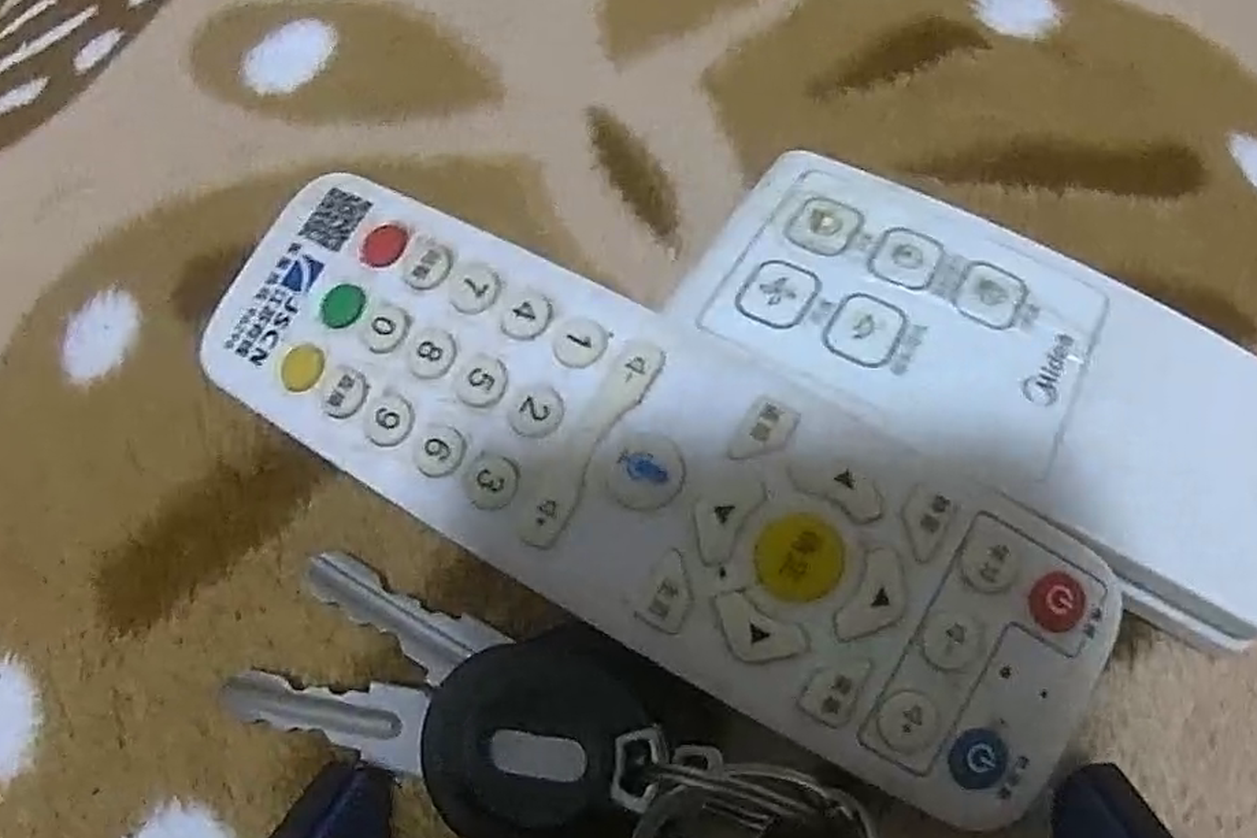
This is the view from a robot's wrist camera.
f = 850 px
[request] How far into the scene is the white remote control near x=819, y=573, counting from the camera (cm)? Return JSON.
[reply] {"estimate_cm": 10.7}
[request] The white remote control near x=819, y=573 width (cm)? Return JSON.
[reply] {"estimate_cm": 4.3}
